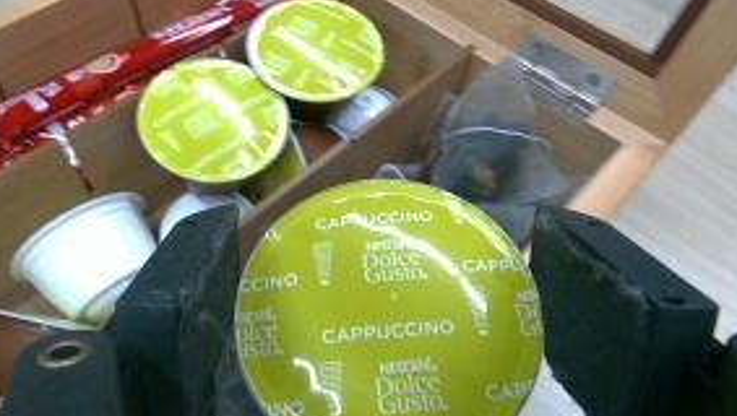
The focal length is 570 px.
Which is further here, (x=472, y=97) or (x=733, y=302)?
(x=733, y=302)

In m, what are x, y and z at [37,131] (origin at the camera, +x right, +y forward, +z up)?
(-0.129, 0.212, 0.030)

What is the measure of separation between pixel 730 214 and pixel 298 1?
0.229m

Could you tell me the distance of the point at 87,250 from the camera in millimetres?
185

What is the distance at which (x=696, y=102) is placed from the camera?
7.77 inches

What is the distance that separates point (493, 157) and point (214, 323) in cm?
14.0

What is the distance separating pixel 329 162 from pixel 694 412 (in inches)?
5.28

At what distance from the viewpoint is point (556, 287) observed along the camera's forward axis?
0.093 meters

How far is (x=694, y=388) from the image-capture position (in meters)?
0.071

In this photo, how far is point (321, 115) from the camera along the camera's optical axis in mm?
226

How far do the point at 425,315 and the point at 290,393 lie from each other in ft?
0.079

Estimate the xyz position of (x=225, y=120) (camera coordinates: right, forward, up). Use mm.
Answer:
(-51, 198, 31)

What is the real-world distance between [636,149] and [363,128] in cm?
9.5

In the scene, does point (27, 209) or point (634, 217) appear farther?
point (634, 217)

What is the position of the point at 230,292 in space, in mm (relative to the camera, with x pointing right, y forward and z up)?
(-23, 92, -14)

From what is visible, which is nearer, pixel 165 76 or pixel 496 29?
pixel 165 76

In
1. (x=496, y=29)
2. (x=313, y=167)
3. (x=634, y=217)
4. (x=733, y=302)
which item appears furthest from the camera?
(x=634, y=217)

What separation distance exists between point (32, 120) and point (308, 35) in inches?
4.34

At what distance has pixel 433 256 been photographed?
3.57 inches

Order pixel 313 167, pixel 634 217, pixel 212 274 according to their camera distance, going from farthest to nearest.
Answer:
pixel 634 217 → pixel 313 167 → pixel 212 274

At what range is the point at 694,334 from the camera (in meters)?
0.070

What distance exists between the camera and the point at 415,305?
0.088 m

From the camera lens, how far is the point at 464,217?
9.3 cm
